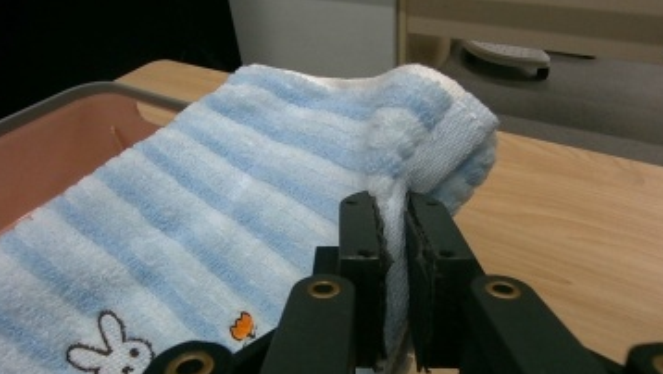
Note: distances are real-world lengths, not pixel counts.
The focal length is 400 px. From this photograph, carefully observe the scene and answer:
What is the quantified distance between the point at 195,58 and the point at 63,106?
1187 millimetres

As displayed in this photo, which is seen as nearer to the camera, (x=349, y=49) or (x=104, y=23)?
(x=104, y=23)

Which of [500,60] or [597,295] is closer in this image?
[597,295]

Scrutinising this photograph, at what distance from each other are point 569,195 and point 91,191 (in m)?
0.36

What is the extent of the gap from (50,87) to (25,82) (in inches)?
2.72

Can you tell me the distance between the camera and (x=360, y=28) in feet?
4.75

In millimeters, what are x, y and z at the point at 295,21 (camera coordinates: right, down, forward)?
(-134, -627, 1550)

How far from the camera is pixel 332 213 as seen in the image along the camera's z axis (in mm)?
135

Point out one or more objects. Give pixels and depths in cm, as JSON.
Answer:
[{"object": "towel", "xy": [191, 228], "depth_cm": 13.8}, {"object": "rabbit", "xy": [108, 354], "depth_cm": 10.8}, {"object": "basin", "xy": [36, 152], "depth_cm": 39.9}]

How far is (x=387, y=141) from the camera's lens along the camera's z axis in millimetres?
130

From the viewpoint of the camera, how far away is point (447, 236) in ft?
0.27

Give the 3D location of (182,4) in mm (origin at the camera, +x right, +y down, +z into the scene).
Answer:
(-488, -600, 1365)

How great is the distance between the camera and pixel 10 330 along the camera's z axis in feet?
0.36

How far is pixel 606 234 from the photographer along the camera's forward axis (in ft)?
1.03

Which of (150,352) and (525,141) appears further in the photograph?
(525,141)

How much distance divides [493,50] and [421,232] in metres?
1.84

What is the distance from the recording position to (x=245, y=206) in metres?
0.14

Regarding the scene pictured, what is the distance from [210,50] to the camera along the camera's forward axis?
1508 millimetres
